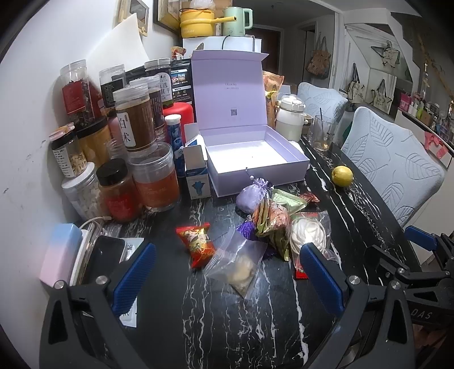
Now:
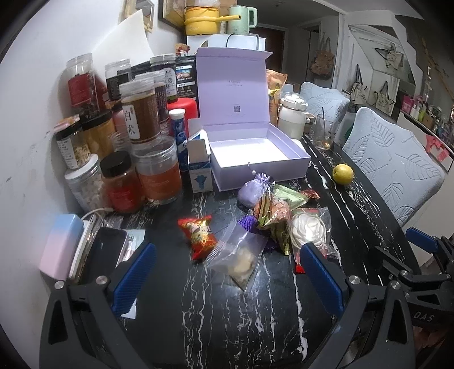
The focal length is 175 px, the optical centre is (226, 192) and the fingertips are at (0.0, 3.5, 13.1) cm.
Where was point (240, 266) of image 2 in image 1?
[239, 274]
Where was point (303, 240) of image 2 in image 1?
[303, 245]
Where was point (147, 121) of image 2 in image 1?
[142, 128]
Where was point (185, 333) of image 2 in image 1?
[186, 340]
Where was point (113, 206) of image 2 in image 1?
[111, 215]
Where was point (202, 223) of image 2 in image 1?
[200, 232]
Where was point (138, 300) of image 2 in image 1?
[139, 308]
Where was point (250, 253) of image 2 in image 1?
[249, 260]
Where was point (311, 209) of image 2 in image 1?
[311, 213]
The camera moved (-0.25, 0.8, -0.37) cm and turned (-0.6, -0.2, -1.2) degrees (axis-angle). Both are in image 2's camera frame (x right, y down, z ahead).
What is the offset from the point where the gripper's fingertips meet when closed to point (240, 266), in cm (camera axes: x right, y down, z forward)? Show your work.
Same point in image 1: (239, 274)
Lens distortion: small
Corrected for the turn = (239, 274) rotated by (0.6, 0.2, 1.2) degrees = (238, 272)
Shift in y = 272 - 266 = 6 px, too small to triangulate
Depth ≈ 21.7 cm
Right of the camera ≈ 1.9 cm
Down from the camera ≈ 9.9 cm
Offset = (right, down, depth) - fingertips = (1.9, 9.9, 21.7) - (0.0, 3.5, 13.1) = (1.9, 6.4, 8.6) cm
Is that point where the fingertips would close? no
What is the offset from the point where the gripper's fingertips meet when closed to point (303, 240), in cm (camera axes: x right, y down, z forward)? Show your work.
Same point in image 1: (303, 245)
Lens distortion: too large to triangulate
Depth ≈ 24.5 cm
Right of the camera ≈ 12.0 cm
Down from the camera ≈ 7.5 cm
Offset = (right, down, depth) - fingertips = (12.0, 7.5, 24.5) - (0.0, 3.5, 13.1) = (12.0, 4.0, 11.4) cm
Is that point where the fingertips would close? no
